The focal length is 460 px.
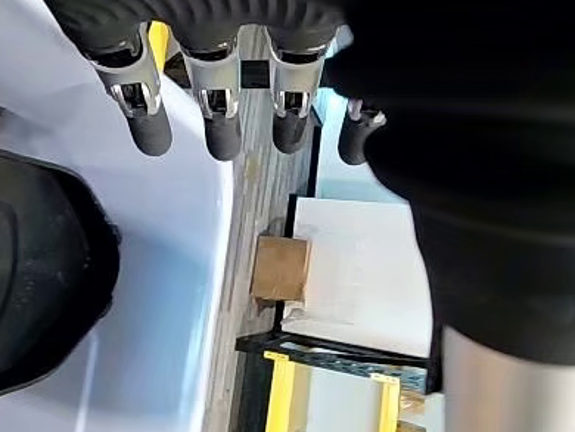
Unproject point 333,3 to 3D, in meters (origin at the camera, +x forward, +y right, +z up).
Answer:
(0.064, 0.006, 0.028)

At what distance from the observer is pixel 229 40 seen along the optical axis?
0.118 m

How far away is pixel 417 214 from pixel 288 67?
0.089m

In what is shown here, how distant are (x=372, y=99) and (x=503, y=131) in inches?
0.67

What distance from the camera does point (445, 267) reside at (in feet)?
0.206

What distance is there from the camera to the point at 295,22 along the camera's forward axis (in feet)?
0.296

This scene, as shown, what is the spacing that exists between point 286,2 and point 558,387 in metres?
0.070

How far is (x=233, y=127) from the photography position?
170mm

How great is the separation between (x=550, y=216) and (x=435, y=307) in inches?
0.87

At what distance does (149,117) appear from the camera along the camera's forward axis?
150 millimetres

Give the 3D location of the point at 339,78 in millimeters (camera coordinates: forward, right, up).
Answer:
(67, 7, 19)

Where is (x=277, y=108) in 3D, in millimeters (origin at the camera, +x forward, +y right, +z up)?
(166, -4, 37)

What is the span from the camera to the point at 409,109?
0.197 feet

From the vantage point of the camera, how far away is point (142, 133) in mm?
155

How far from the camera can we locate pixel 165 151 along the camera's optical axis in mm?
166

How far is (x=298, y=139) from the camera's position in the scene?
177mm
